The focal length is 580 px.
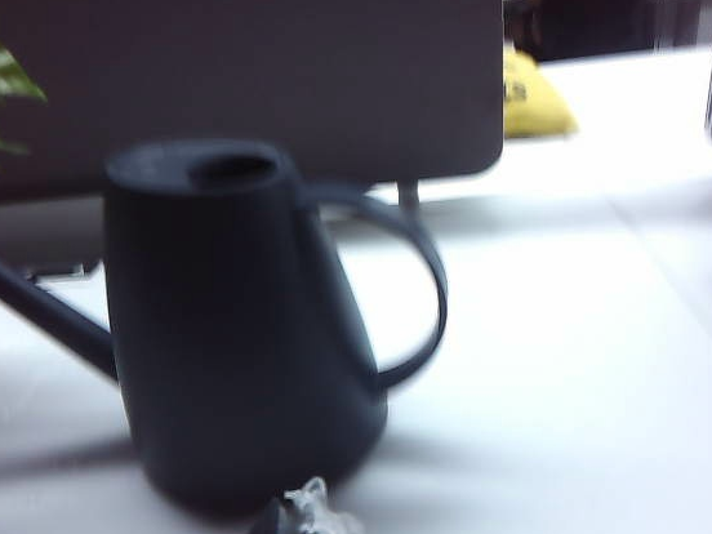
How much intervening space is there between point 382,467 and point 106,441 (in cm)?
17.6

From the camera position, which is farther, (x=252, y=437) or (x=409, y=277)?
(x=409, y=277)

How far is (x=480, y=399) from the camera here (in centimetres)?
35.2

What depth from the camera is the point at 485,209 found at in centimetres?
61.3

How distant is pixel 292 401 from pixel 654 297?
29.0cm

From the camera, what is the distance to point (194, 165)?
0.287 meters

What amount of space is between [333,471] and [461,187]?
1.463ft

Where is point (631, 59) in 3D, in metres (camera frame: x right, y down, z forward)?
(0.546, -0.411, 1.192)

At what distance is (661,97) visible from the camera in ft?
2.983

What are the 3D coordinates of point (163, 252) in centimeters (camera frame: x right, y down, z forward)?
(-8.4, -0.6, 25.4)

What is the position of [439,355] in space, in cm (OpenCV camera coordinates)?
(5.6, 6.0, 39.7)

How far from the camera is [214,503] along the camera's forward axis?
301mm

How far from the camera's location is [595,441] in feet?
1.021

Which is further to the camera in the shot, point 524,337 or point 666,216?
point 666,216

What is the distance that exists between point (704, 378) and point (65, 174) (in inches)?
25.73

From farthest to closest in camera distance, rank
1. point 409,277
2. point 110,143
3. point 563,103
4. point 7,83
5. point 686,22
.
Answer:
point 686,22 → point 563,103 → point 110,143 → point 409,277 → point 7,83

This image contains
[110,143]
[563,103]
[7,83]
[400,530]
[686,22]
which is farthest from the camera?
[686,22]

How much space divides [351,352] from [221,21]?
421 mm

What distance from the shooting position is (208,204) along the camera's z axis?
0.246 m

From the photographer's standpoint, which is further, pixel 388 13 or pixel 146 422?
pixel 388 13

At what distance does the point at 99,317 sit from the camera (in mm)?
514

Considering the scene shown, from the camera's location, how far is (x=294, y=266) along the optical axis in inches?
10.45

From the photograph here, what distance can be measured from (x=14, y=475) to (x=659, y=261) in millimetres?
482
